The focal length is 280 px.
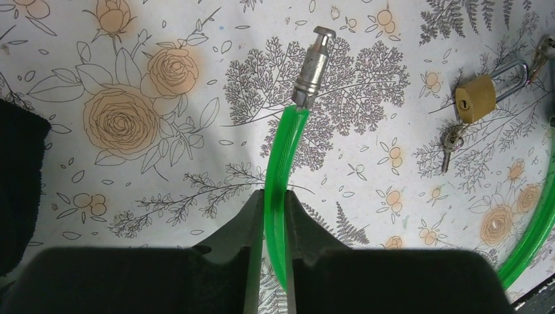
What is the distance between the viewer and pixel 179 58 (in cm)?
15.9

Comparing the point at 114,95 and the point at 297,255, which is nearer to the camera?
the point at 297,255

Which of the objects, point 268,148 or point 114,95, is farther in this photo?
point 268,148

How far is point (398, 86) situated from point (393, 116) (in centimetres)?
2.2

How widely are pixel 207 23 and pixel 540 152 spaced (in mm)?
311

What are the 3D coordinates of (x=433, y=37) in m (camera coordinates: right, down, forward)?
(0.112, -0.089, 0.201)

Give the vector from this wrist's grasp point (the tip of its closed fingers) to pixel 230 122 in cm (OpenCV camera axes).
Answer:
(-2.8, -4.2, 2.6)

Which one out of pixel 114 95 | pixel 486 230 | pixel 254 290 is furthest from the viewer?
pixel 486 230

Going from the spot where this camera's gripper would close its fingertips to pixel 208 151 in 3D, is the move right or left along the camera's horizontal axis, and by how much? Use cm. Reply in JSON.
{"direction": "left", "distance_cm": 4.2}

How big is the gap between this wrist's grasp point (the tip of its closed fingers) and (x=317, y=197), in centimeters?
6.3

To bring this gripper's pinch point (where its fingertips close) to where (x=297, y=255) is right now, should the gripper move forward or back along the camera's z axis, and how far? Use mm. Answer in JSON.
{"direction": "back", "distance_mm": 82}

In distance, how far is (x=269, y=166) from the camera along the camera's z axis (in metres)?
0.136

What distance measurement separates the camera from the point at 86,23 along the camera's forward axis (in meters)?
0.143

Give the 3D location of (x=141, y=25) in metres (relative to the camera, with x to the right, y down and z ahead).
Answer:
(-0.074, -0.073, 0.150)

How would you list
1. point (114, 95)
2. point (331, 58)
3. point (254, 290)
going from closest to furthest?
1. point (254, 290)
2. point (114, 95)
3. point (331, 58)

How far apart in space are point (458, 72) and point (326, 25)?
115 mm

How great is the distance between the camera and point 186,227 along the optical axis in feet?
0.597

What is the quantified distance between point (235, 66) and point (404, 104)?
0.126 m

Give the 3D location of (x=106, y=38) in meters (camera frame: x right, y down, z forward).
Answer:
(-0.091, -0.064, 0.147)

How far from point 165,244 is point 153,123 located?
0.077 metres

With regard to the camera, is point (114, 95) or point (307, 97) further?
point (114, 95)

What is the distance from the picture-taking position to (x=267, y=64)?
0.569 ft

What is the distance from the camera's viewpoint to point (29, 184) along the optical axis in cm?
14.2

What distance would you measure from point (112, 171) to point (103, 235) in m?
0.041

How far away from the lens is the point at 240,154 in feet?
0.594

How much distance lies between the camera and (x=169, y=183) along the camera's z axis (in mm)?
173

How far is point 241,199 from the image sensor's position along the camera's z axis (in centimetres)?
18.8
